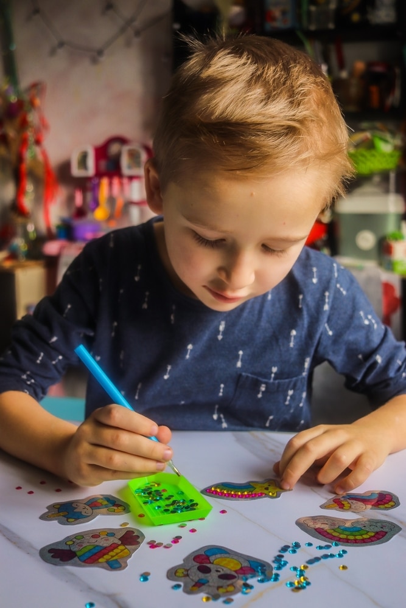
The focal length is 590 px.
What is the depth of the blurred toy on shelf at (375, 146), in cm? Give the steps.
Endpoints: (349, 149), (400, 149)
Physical size ≈ 19.1 cm
Apparent size = 400 - 349 = 51 px
Distance = focal length × physical size / apparent size = 590 × 19.1 / 51 = 221.0 cm
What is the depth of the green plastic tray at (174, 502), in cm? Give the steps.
Endpoints: (135, 504), (210, 504)
Physical size ≈ 6.8 cm
Apparent size = 210 - 135 = 75 px
Distance = focal length × physical size / apparent size = 590 × 6.8 / 75 = 53.5 cm
